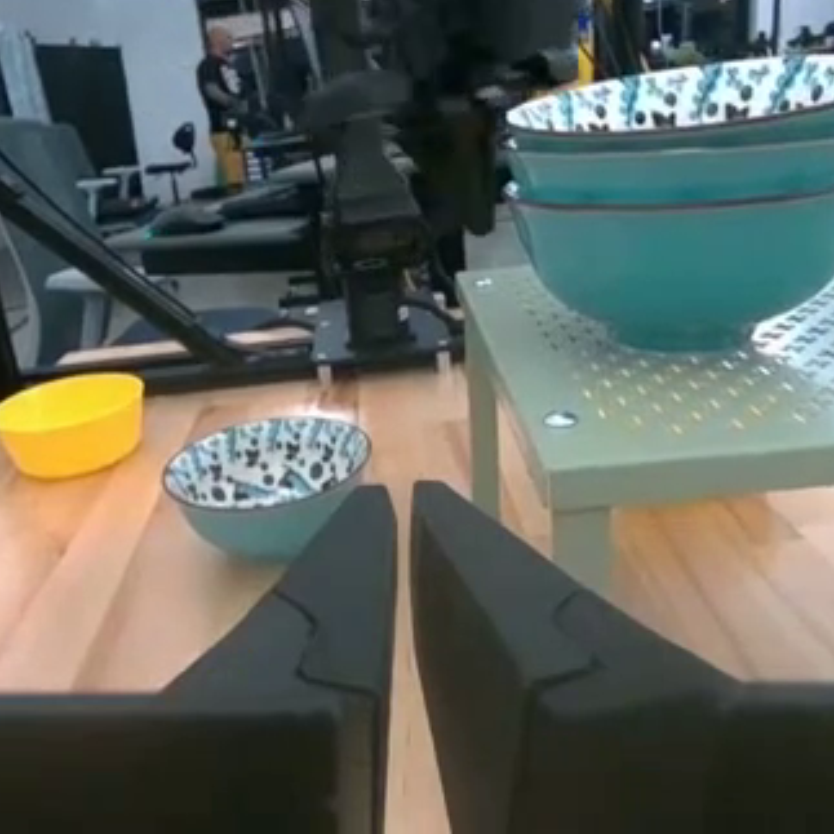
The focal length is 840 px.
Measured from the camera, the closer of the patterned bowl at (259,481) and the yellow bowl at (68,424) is the patterned bowl.
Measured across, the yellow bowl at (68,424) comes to 10.3 centimeters.
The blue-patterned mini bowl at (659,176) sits 23.1 centimeters from the camera.
